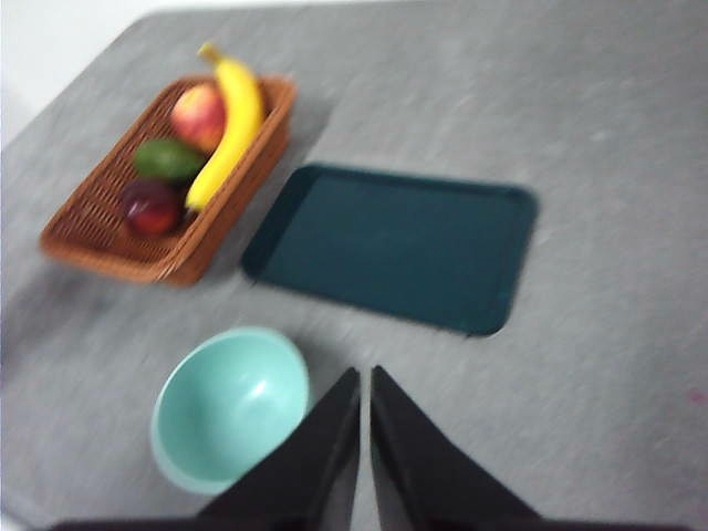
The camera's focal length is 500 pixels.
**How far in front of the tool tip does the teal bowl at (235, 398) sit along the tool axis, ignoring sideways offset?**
23.3 centimetres in the pointing direction.

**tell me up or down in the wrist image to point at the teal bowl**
That's a move down.

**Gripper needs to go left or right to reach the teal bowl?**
The teal bowl? left.

